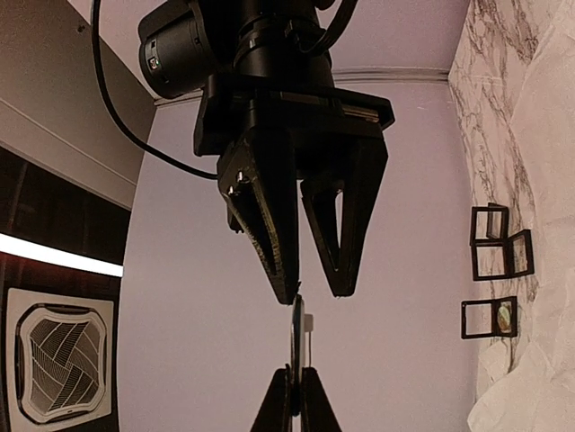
Roughly how far is the surface at 416,107 from the surface at 529,360 in the actual scene? (Unit: m)
0.669

Please tell me the depth of the surface at 463,71 as seen from the camera. (Unit: m)
0.588

Estimate how far from the lens the surface at 529,138 is. (Unit: m)
0.345

Check whether the surface at 529,360 lies at a greater depth than the surface at 416,107.
No

Need to know the nearer one: the surface at 427,403 or the surface at 154,228.
surface at 427,403

Find the distance between the surface at 529,138 and the surface at 131,400. (Unit: m)
1.087

The surface at 427,403 and the surface at 154,228: distance? (Unit: m)
0.837

